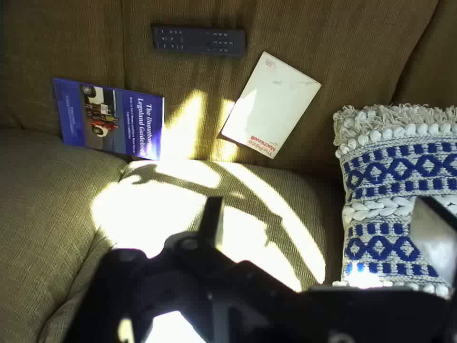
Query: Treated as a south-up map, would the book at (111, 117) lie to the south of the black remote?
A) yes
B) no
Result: B
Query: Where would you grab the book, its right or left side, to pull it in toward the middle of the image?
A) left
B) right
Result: B
